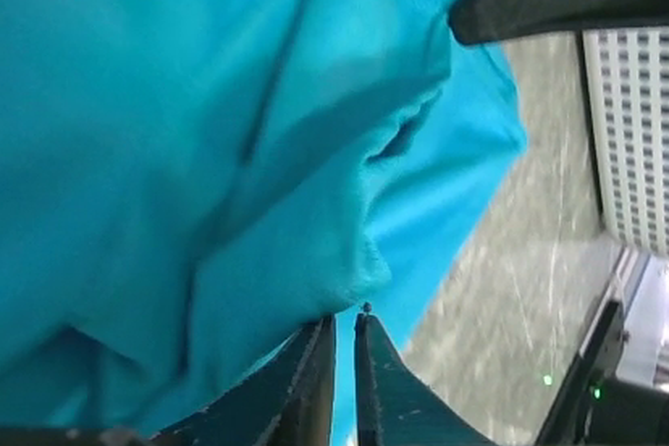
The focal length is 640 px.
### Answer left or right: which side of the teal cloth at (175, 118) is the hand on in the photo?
right

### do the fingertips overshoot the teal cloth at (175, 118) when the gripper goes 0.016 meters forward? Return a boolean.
false

